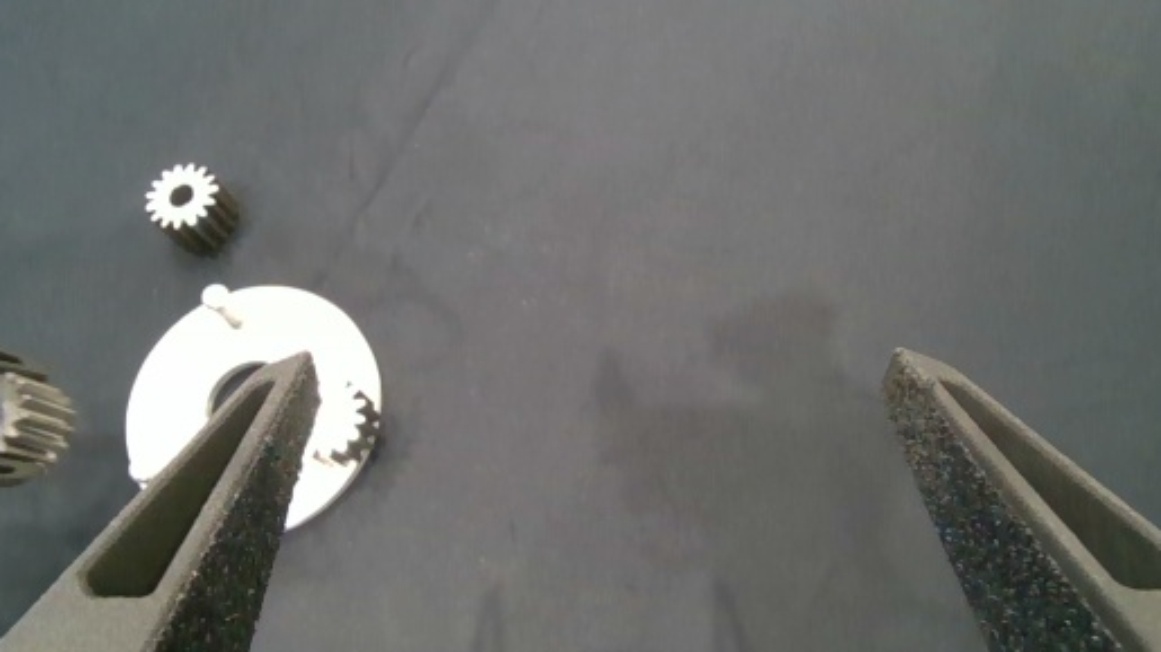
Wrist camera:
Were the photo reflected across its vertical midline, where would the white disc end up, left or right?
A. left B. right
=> B
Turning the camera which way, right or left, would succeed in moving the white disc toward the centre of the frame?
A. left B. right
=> A
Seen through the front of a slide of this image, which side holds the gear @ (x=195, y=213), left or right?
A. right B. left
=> B
